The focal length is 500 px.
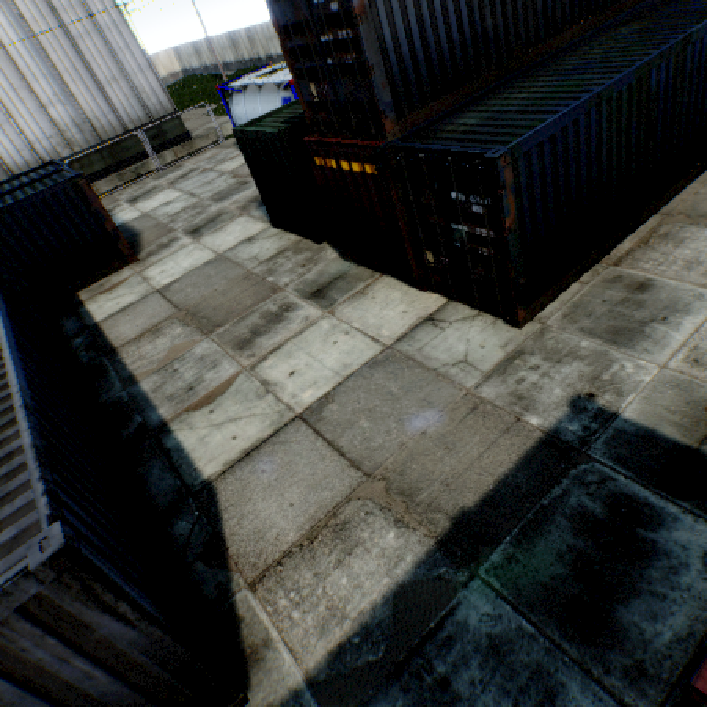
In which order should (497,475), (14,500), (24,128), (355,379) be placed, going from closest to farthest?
(14,500) → (497,475) → (355,379) → (24,128)

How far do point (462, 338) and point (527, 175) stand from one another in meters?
2.87

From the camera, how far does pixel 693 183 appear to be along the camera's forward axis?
10.2 m

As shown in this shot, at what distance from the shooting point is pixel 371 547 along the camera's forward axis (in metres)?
6.23

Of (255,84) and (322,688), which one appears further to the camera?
(255,84)

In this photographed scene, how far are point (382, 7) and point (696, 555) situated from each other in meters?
8.46

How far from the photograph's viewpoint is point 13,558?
381 centimetres

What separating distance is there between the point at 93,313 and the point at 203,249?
11.9 feet

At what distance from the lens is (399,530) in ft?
20.6

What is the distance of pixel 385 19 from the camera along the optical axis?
25.3 ft

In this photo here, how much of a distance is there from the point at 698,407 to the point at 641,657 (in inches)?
126

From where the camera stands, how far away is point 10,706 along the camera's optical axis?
12.5 feet

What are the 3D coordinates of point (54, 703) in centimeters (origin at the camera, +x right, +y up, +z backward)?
(-225, -263, -404)

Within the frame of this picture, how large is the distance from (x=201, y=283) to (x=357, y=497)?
29.2 ft

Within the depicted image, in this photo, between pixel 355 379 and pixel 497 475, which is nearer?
pixel 497 475

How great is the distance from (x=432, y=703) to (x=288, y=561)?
2352mm

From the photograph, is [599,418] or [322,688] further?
[599,418]

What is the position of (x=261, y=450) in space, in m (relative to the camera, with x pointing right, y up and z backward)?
(-1.44, -1.51, -8.12)

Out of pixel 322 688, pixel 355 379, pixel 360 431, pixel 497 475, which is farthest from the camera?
pixel 355 379

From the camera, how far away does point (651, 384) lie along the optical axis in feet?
22.1

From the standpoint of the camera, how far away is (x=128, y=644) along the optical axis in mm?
4239

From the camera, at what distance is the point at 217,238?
52.8ft

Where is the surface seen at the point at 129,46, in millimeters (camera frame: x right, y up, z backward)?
(-11447, 15813, -25730)
